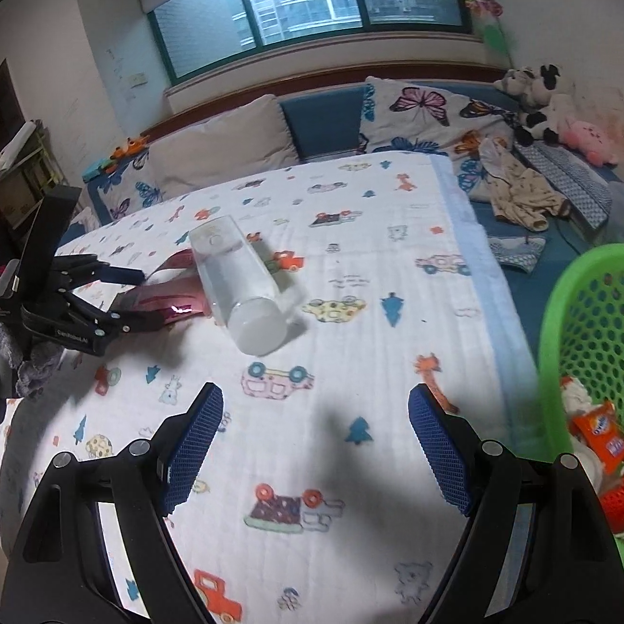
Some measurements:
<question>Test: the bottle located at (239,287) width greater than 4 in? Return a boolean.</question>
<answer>False</answer>
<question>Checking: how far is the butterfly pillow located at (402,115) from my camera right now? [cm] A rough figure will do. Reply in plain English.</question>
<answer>The depth of the butterfly pillow located at (402,115) is 83 cm.</answer>
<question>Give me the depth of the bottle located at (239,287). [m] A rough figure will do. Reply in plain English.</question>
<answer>From the viewpoint of this photo, the bottle located at (239,287) is 0.21 m away.</answer>
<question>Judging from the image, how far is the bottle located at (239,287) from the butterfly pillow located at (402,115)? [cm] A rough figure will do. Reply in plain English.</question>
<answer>Taking depth into account, the bottle located at (239,287) and the butterfly pillow located at (402,115) are 97 cm apart.</answer>
